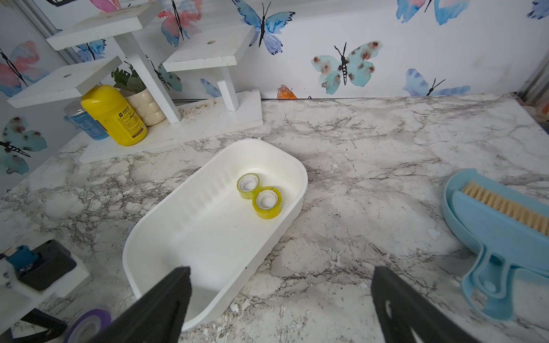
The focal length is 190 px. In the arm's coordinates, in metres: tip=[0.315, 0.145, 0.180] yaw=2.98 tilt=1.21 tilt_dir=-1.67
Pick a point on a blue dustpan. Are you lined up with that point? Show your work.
Blue dustpan: pixel (498, 267)
Going straight down, the gripper lands at: (300, 325)
Offset right in the image ≈ 0.217 m
Offset up in the image ≈ 0.042 m
Image right, in the arm's axes = (cos(yaw), sin(yaw)) = (cos(2.98), sin(2.98)) = (-0.987, 0.161)
Image up, in the arm's axes = (-sin(yaw), cos(yaw)) = (-0.161, -0.987)
Move = offset right * image right + offset up * image up = 0.217 * (-0.987, 0.161) + 0.042 * (-0.161, -0.987) = (-0.221, -0.007) m
Target = tip + move = (0.315, 0.145) + (-0.221, -0.007) = (0.094, 0.138) m
Distance to move = sqrt((-0.221)^2 + (-0.007)^2) = 0.221 m
Lined up (within 0.02 m)? 0.221 >= 0.02, so no
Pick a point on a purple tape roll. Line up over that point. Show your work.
Purple tape roll: pixel (92, 323)
Going straight down, the gripper lands at: (300, 325)
Offset right in the image ≈ -0.268 m
Offset up in the image ≈ 0.003 m
Image right, in the arm's axes = (cos(yaw), sin(yaw)) = (cos(2.98), sin(2.98)) = (-0.987, 0.161)
Image up, in the arm's axes = (-sin(yaw), cos(yaw)) = (-0.161, -0.987)
Move = offset right * image right + offset up * image up = -0.268 * (-0.987, 0.161) + 0.003 * (-0.161, -0.987) = (0.264, -0.046) m
Target = tip + move = (0.315, 0.145) + (0.264, -0.046) = (0.579, 0.099) m
Distance to move = sqrt(0.264^2 + (-0.046)^2) = 0.268 m
Already lined up (within 0.02 m)? 0.268 >= 0.02, so no
